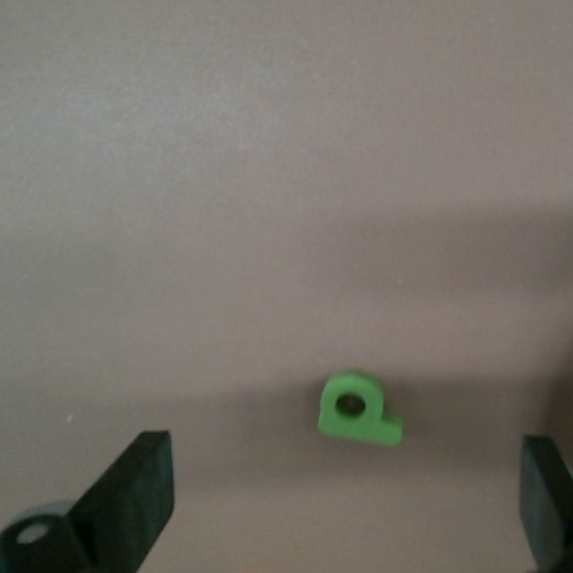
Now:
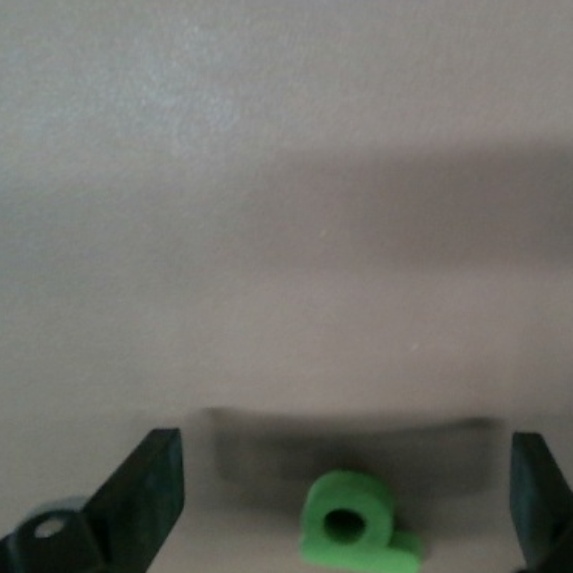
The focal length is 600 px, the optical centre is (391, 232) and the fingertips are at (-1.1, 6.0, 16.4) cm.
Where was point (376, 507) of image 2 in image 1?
[372, 393]
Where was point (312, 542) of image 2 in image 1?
[328, 417]
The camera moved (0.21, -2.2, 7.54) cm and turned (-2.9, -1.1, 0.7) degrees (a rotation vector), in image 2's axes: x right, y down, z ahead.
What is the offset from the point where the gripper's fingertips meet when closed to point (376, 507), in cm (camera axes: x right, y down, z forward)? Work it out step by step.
Match in image 1: (372, 393)
Lens distortion: small
Corrected for the turn = (372, 393) rotated by (2.9, 1.1, -0.7) degrees = (385, 361)
Disparity in y = 361 - 507 = -146 px
Pixels from centre = 361 - 232 = 129 px
Depth = (focal length × move down - pixels from centre × move ahead) / disparity = (600 × (-2.2) - 129 × 7.54) / (-146) = (-1320 - 972.66) / (-146) = -2292.66 / (-146) = 15.7 cm
Right of the camera = (x - centre x) × depth / focal length = (376 - 391) × 15.7 / 600 = -0.4 cm
Down from the camera = (y - centre y) × depth / focal length = (507 - 232) × 15.7 / 600 = 7.2 cm
From the fingertips = (right, down, depth) - fingertips = (-0.4, 7.2, 15.7) - (-1.1, 6.0, 16.4) = (0.7, 1.2, -0.7) cm
Would the fingertips close on that exact spot? maybe
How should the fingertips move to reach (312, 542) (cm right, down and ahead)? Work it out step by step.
Match in image 1: (328, 417)
Lens distortion: small
Corrected for the turn = (328, 417) rotated by (2.9, 1.1, -0.7) degrees = (342, 385)
Disparity in y = 385 - 542 = -157 px
Pixels from centre = 385 - 232 = 153 px
Depth = (focal length × move down - pixels from centre × move ahead) / disparity = (600 × (-2.2) - 153 × 7.54) / (-157) = (-1320 - 1153.62) / (-157) = -2473.62 / (-157) = 15.8 cm
Right of the camera = (x - centre x) × depth / focal length = (312 - 391) × 15.8 / 600 = -2.1 cm
Down from the camera = (y - centre y) × depth / focal length = (542 - 232) × 15.8 / 600 = 8.2 cm
From the fingertips = (right, down, depth) - fingertips = (-2.1, 8.2, 15.8) - (-1.1, 6.0, 16.4) = (-1.0, 2.2, -0.6) cm
Would the fingertips close on that exact spot? no
